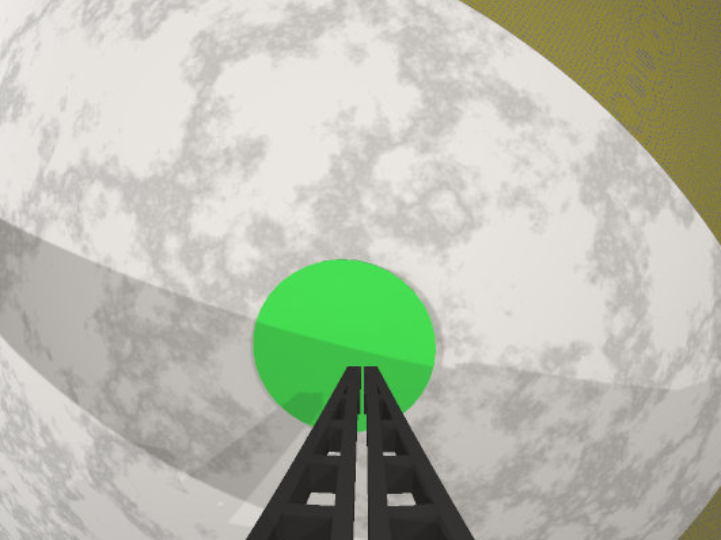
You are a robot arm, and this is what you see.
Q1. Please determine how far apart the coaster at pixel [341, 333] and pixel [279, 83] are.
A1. 0.135 metres

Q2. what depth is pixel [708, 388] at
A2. 0.179 metres

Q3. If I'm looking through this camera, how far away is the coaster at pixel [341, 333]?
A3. 0.177 metres

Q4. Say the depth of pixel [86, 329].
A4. 0.187 metres

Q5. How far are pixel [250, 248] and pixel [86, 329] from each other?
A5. 0.133 metres

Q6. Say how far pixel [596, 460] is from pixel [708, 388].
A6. 0.118 metres

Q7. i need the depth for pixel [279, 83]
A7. 0.171 metres

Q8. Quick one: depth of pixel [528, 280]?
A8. 0.176 metres

